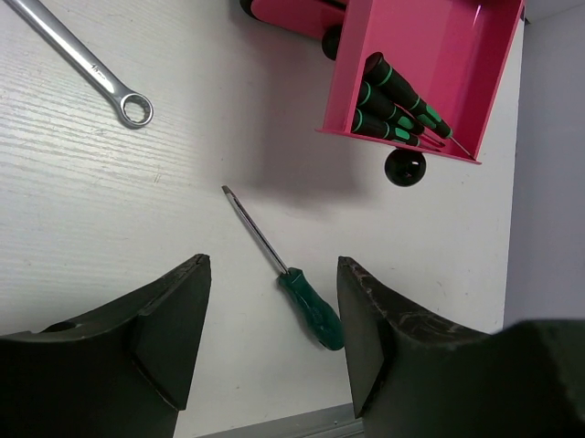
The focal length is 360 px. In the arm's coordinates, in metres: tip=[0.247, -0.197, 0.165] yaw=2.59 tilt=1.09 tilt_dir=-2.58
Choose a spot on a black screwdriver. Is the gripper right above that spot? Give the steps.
Black screwdriver: pixel (380, 75)
Going straight down, the gripper lands at: (147, 250)
Error right in the picture: about 0.101 m
Error up in the picture: about 0.115 m
Picture right, in the arm's axes = (cos(yaw), sin(yaw)) = (cos(2.59), sin(2.59)) = (-0.852, 0.524)
Picture up, in the arm's axes = (-sin(yaw), cos(yaw)) = (-0.524, -0.852)
Move = error right * picture right + error up * picture up = 0.101 * (-0.852, 0.524) + 0.115 * (-0.524, -0.852) = (-0.146, -0.045) m
New position = tip + move = (0.247, -0.197) + (-0.146, -0.045) = (0.101, -0.242) m
Distance to move = sqrt((-0.146)^2 + (-0.045)^2) = 0.153 m
Lined up (within 0.02 m)? 0.153 >= 0.02, so no
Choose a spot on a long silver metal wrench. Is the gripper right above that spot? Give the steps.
Long silver metal wrench: pixel (114, 90)
Going straight down, the gripper lands at: (147, 250)
Error right in the picture: about -0.027 m
Error up in the picture: about 0.110 m
Picture right, in the arm's axes = (cos(yaw), sin(yaw)) = (cos(2.59), sin(2.59)) = (-0.852, 0.524)
Picture up, in the arm's axes = (-sin(yaw), cos(yaw)) = (-0.524, -0.852)
Move = error right * picture right + error up * picture up = -0.027 * (-0.852, 0.524) + 0.110 * (-0.524, -0.852) = (-0.035, -0.108) m
New position = tip + move = (0.247, -0.197) + (-0.035, -0.108) = (0.212, -0.305) m
Distance to move = sqrt((-0.035)^2 + (-0.108)^2) = 0.114 m
Lined up (within 0.02 m)? 0.114 >= 0.02, so no
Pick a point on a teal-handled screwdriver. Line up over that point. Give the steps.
Teal-handled screwdriver: pixel (322, 318)
Going straight down, the gripper lands at: (147, 250)
Error right in the picture: about 0.157 m
Error up in the picture: about -0.069 m
Picture right, in the arm's axes = (cos(yaw), sin(yaw)) = (cos(2.59), sin(2.59)) = (-0.852, 0.524)
Picture up, in the arm's axes = (-sin(yaw), cos(yaw)) = (-0.524, -0.852)
Move = error right * picture right + error up * picture up = 0.157 * (-0.852, 0.524) + (-0.069) * (-0.524, -0.852) = (-0.098, 0.141) m
New position = tip + move = (0.247, -0.197) + (-0.098, 0.141) = (0.149, -0.056) m
Distance to move = sqrt((-0.098)^2 + 0.141^2) = 0.172 m
Lined up before the move (within 0.02 m)? 0.172 >= 0.02, so no
